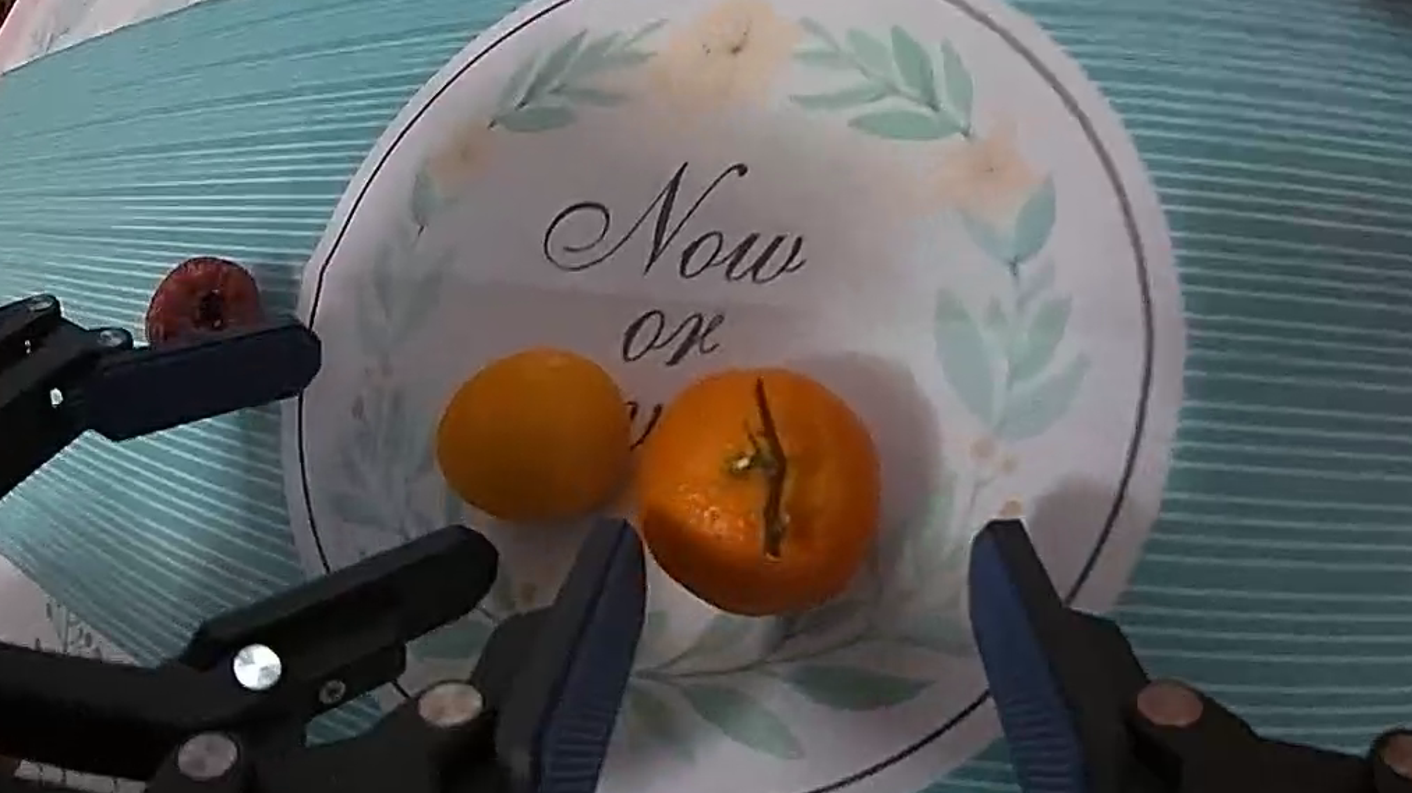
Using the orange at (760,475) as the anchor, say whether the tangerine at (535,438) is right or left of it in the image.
Left
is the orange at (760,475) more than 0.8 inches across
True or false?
True
